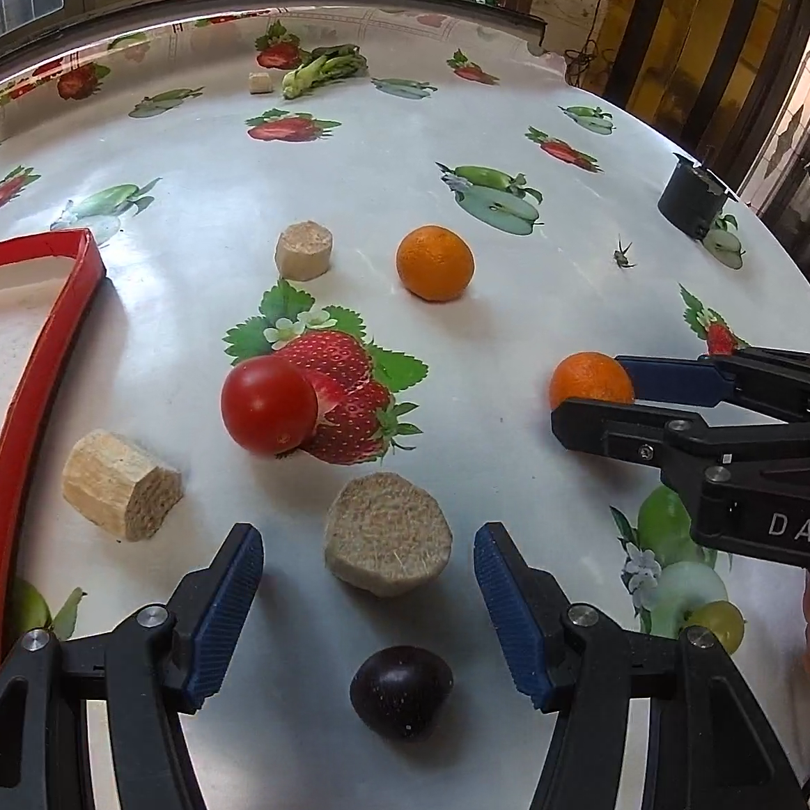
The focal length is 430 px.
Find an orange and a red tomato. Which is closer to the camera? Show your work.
Orange: pixel (432, 257), depth ≈ 17.2 cm
Red tomato: pixel (270, 407), depth ≈ 12.8 cm
Depths: 12.8 < 17.2
Closer to the camera: red tomato
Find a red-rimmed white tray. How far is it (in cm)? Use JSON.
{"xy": [14, 297], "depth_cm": 17.0}
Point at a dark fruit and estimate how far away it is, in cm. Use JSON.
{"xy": [398, 694], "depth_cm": 9.2}
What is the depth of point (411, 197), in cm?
23.8
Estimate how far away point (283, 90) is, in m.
0.343
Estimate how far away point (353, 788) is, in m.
0.092
